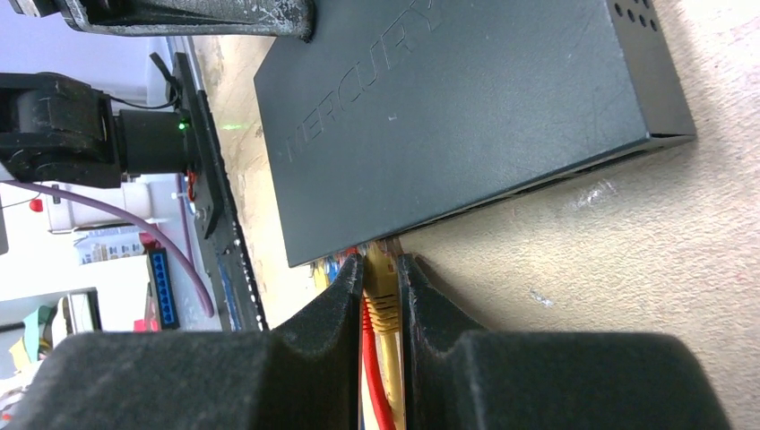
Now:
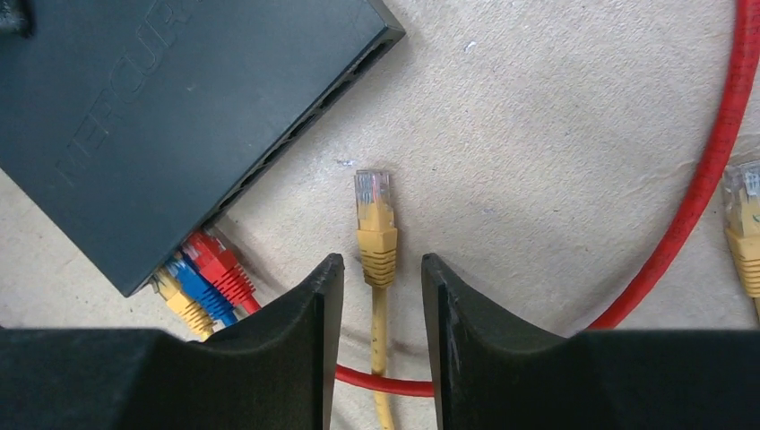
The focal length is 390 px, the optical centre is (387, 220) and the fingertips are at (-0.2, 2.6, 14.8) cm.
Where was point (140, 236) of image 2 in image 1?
[312, 225]
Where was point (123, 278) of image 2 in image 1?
[293, 250]
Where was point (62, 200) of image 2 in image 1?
[281, 167]
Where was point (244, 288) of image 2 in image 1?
[384, 325]
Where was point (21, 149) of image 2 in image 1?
[273, 117]
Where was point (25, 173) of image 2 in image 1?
[270, 135]
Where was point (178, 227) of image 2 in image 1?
[340, 238]
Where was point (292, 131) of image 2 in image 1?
[476, 205]
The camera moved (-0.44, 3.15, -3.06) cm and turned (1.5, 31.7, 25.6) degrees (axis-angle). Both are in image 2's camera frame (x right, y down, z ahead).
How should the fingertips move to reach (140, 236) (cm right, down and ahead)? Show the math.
In image 1: (312, 225)
Lens distortion: small
Without the rotation = (312, 225) rotated by (-1.5, -31.7, -25.6) degrees = (55, 340)
Parallax in y = 340 - 236 = 104 px
Pixels from centre = 340 - 220 = 120 px
Depth = (focal length * move down - pixels from centre * move ahead) / parallax = (390 * 3.15 - 120 * (-3.06)) / 104 = (1228.5 - (-367.2)) / 104 = 1595.7 / 104 = 15.3 cm
Right of the camera = (x - centre x) * depth / focal length = (140 - 387) * 15.3 / 390 = -9.7 cm
Down from the camera = (y - centre y) * depth / focal length = (236 - 220) * 15.3 / 390 = 0.6 cm
From the fingertips = (right, down, depth) - fingertips = (-9.7, 0.6, 15.3) - (-0.2, 2.6, 14.8) = (-9.5, -2.0, 0.5) cm
Would the fingertips close on that exact spot? no
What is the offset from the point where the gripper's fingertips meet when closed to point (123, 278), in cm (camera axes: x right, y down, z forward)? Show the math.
In image 1: (293, 250)
Lens distortion: small
Without the rotation = (293, 250) rotated by (-1.5, -31.7, -25.6) degrees = (41, 384)
Parallax in y = 384 - 278 = 106 px
Pixels from centre = 384 - 220 = 164 px
Depth = (focal length * move down - pixels from centre * move ahead) / parallax = (390 * 3.15 - 164 * (-3.06)) / 106 = (1228.5 - (-501.84)) / 106 = 1730.34 / 106 = 16.3 cm
Right of the camera: about -11.2 cm
Down from the camera: about 2.4 cm
From the fingertips = (right, down, depth) - fingertips = (-11.2, 2.4, 16.3) - (-0.2, 2.6, 14.8) = (-11.0, -0.2, 1.5) cm
Would the fingertips close on that exact spot? no
